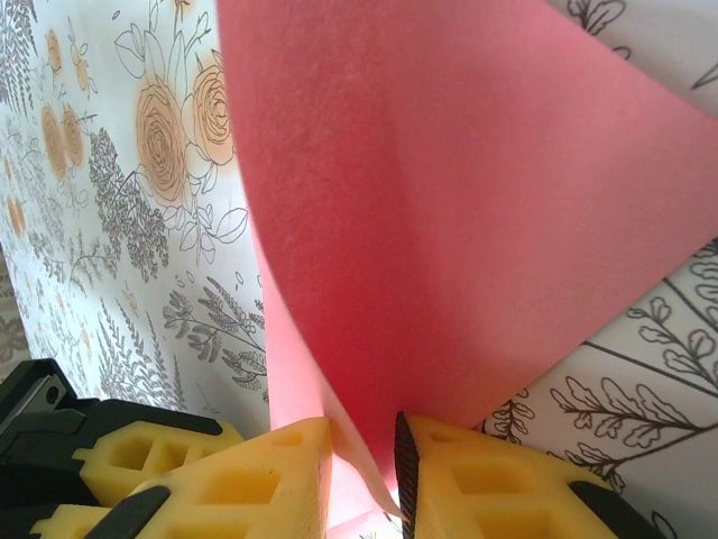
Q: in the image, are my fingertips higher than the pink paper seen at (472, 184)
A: no
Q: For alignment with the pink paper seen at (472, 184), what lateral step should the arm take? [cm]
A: right by 1.6
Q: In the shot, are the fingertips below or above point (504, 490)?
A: above
